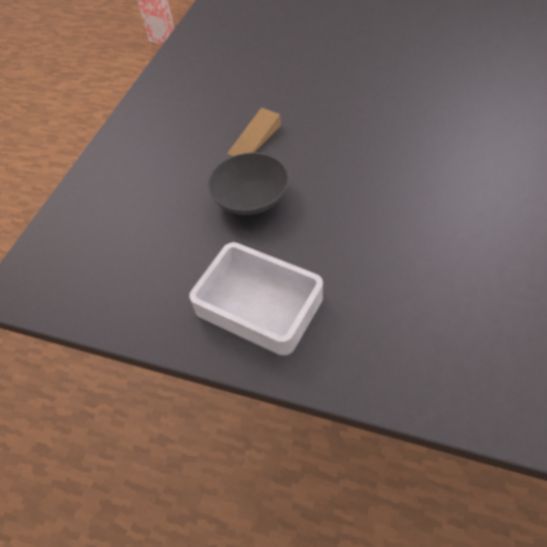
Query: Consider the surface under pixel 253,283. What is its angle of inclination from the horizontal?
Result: about 0 deg
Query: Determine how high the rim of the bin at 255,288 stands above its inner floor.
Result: about 0.034 m
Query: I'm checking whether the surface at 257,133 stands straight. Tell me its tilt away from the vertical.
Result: about 77 deg
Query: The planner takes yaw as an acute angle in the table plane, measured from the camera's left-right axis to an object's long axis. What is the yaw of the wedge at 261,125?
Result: about 55 deg
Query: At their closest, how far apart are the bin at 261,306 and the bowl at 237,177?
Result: about 0.072 m
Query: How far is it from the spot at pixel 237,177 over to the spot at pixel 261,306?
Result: about 0.292 m
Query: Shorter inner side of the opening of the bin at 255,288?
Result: about 0.109 m
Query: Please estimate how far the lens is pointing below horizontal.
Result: about 54 deg
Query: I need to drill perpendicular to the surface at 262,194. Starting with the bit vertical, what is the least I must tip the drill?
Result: about 1 deg
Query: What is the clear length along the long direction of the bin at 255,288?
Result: about 0.157 m
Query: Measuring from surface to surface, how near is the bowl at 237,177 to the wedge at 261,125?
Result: about 0.039 m
